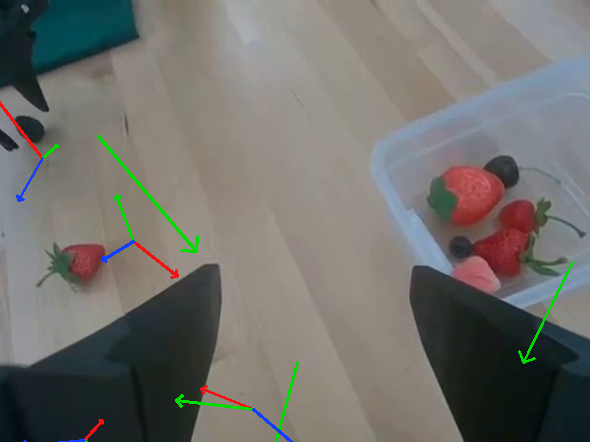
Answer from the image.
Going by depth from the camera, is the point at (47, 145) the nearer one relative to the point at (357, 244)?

no

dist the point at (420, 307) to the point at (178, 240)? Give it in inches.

approximately 10.6 inches

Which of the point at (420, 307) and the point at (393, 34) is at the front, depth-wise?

the point at (420, 307)

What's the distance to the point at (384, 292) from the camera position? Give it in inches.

approximately 11.6 inches

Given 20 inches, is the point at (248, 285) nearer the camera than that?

yes

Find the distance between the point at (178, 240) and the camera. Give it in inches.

approximately 13.3 inches

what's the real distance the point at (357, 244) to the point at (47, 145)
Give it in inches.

approximately 13.2 inches

